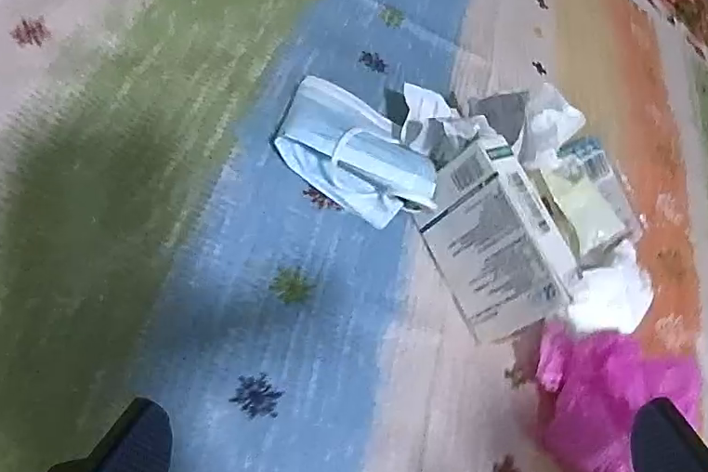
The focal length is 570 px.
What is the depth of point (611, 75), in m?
0.578
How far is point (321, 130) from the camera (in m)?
0.300
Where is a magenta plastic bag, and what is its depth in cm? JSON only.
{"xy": [600, 379], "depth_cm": 30.1}
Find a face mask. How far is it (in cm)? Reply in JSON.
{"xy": [332, 139], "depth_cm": 29.9}
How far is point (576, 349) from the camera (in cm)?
31.7
